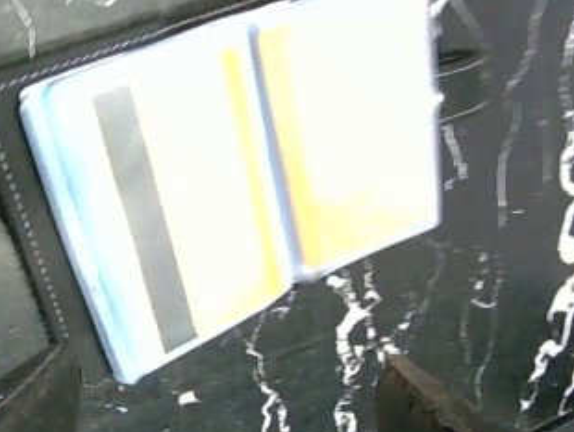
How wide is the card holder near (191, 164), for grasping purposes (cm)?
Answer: 9.3 centimeters
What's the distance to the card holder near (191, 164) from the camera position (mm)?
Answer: 212 millimeters
